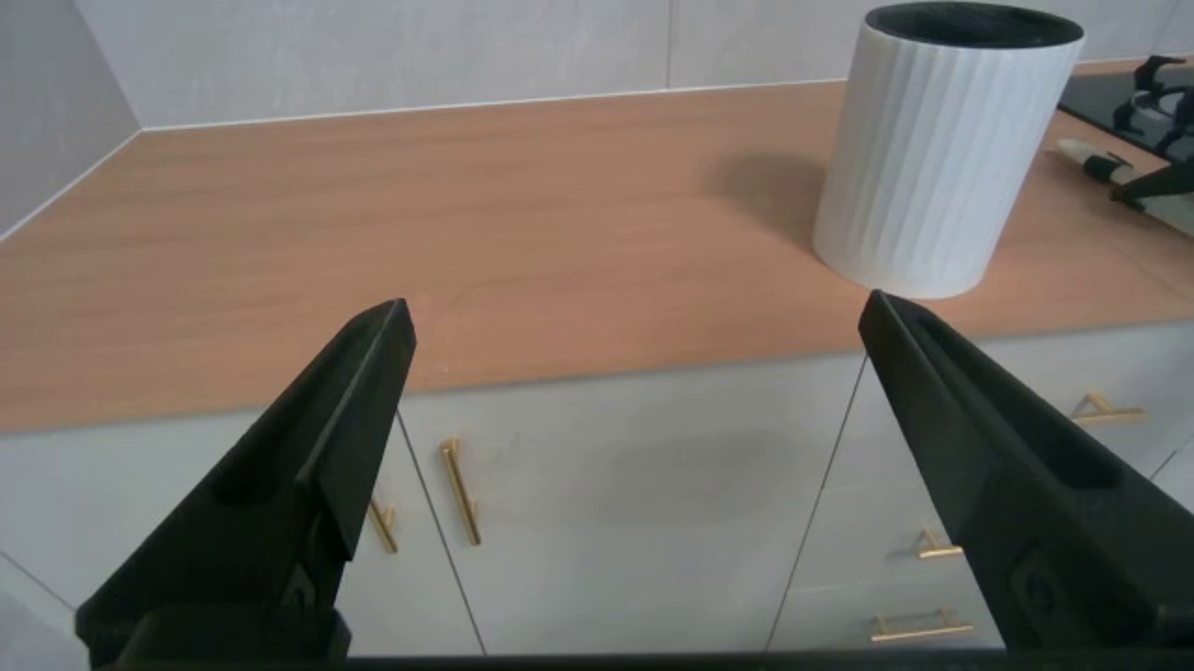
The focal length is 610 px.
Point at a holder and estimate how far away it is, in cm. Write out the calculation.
Location: (952, 150)
Endpoints: (841, 121), (1029, 168)
Size in the image = sqrt((1029 - 841)^2 + (168 - 121)^2) = 194 px
Real size: about 12.9 cm
Distance = focal length * real size / size in the image = 610 * 12.9 / 194 = 40.6 cm
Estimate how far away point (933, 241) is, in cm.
44.1
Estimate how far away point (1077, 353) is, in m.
0.50
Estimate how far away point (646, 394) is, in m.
0.46
